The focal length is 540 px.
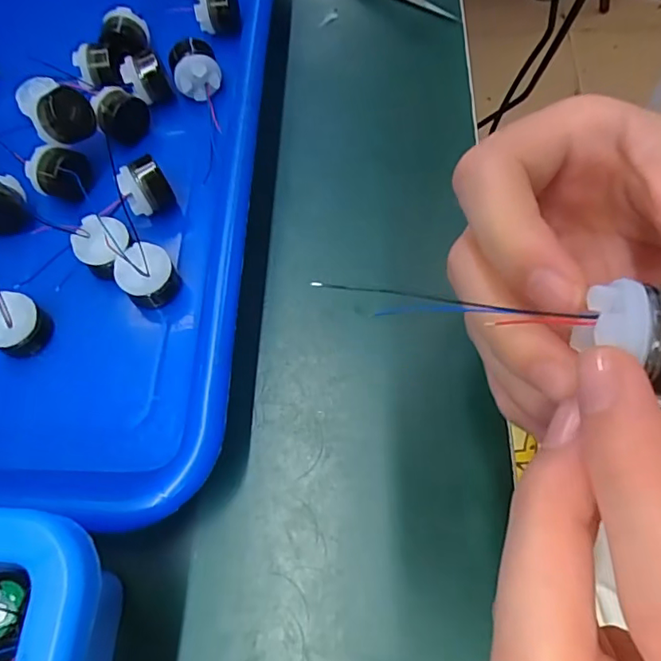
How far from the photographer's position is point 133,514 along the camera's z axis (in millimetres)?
161

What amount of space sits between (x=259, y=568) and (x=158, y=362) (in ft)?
0.27

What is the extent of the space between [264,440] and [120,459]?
0.166 feet

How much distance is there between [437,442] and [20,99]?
0.24 m

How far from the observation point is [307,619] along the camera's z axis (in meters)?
0.17

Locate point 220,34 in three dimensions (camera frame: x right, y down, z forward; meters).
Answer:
(-0.056, -0.150, 0.274)

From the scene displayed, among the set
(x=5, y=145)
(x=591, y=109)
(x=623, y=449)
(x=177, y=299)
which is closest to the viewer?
(x=623, y=449)

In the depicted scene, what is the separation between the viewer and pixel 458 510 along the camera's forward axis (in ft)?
0.58

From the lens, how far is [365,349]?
0.21 m

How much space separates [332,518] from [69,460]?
0.10m

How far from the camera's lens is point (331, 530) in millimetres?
181

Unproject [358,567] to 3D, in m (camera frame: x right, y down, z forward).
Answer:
(0.009, 0.077, 0.175)

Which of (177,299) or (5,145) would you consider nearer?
(177,299)

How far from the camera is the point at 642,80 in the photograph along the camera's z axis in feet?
4.60

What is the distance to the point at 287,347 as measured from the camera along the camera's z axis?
0.684ft

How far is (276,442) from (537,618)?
11.9cm

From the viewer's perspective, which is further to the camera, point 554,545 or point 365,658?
point 365,658

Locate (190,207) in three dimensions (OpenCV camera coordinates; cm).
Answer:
(-6.2, -5.4, 23.9)

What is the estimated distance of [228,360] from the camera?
179mm

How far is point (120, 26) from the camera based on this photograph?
0.25 metres

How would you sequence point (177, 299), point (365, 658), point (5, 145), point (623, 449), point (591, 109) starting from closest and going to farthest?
point (623, 449), point (591, 109), point (365, 658), point (177, 299), point (5, 145)

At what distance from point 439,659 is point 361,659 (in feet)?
0.08

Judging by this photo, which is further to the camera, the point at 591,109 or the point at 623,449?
the point at 591,109
